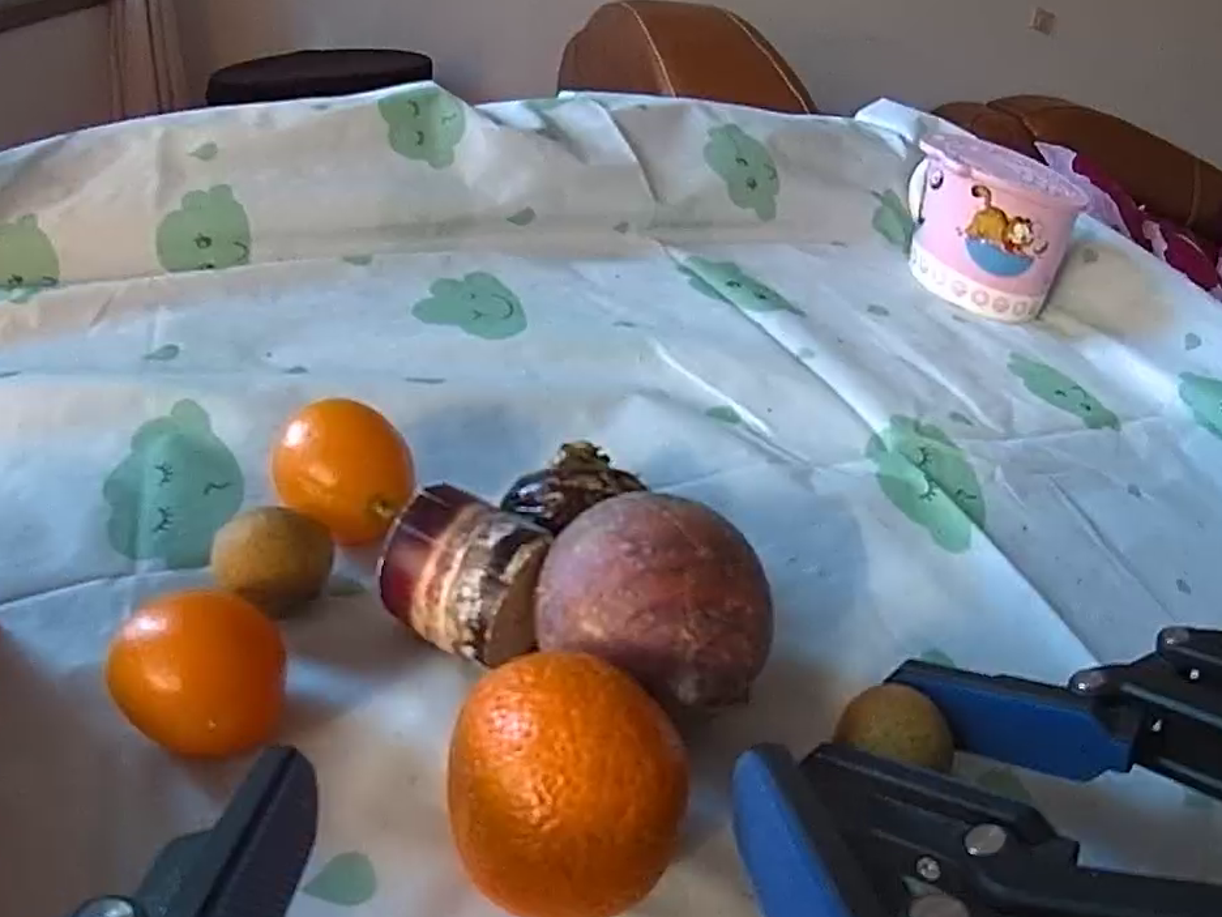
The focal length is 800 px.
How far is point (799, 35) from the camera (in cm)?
199.5
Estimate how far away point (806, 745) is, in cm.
16.6
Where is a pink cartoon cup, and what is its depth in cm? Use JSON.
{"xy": [992, 213], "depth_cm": 33.4}
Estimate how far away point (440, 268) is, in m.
0.333
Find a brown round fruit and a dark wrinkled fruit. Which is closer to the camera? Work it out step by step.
Brown round fruit: at (652, 584), depth: about 14.2 cm
Dark wrinkled fruit: at (580, 478), depth: about 18.6 cm
Comparison: 14.2 < 18.6
Closer to the camera: brown round fruit
